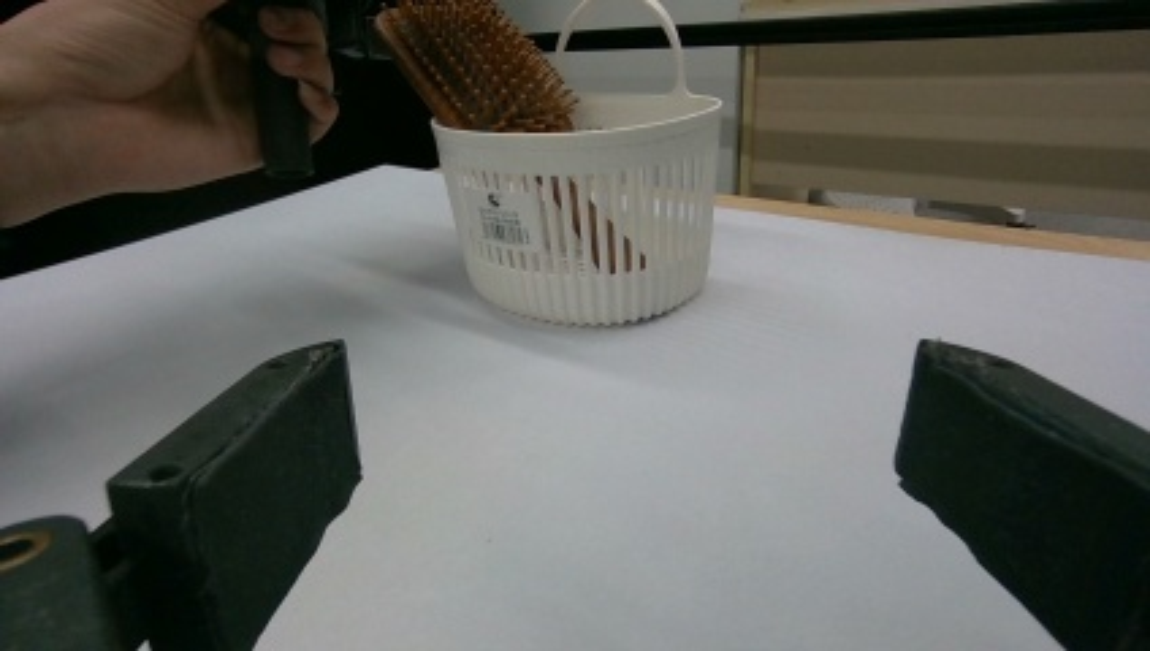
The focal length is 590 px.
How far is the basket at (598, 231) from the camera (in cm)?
31.0
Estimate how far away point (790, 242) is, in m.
0.394
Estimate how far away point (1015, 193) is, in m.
1.190
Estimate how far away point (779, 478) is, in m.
0.207
